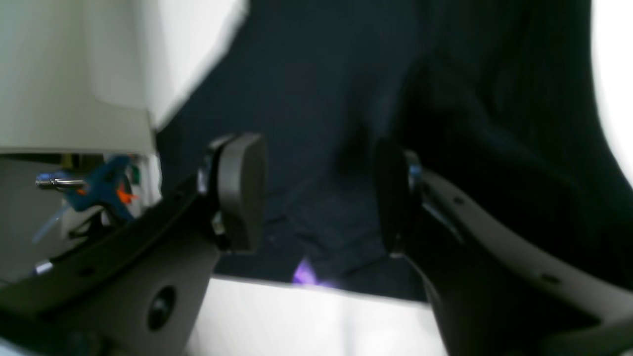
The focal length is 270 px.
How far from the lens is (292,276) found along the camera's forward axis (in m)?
0.29

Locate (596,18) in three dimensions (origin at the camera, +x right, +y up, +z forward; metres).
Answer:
(0.137, 0.078, 0.129)

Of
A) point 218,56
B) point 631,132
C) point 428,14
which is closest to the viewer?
point 631,132

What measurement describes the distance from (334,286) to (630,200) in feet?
0.67

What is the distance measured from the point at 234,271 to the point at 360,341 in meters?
0.22

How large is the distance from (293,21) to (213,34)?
198 mm

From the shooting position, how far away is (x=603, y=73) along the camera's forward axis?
0.421 feet

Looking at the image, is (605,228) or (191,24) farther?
(191,24)

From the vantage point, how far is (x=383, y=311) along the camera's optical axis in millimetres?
216

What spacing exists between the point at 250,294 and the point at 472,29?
36.1cm

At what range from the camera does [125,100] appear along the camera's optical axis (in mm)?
608

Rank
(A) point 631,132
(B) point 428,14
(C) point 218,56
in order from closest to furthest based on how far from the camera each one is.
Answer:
(A) point 631,132 < (B) point 428,14 < (C) point 218,56

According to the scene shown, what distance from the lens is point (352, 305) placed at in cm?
23.8

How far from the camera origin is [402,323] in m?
0.20

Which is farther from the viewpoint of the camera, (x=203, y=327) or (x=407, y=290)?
(x=203, y=327)

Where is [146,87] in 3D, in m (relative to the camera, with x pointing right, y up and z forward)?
(-0.407, 0.217, 0.642)

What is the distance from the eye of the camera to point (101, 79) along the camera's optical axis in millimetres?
576

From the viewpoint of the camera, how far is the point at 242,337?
14.69 inches

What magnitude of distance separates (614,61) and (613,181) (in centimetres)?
5.7

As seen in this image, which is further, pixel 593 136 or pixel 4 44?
pixel 4 44

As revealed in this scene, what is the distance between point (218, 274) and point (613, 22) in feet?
1.55

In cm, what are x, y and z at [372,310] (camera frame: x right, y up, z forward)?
(4.6, -10.9, 22.3)

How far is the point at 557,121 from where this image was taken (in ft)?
0.46
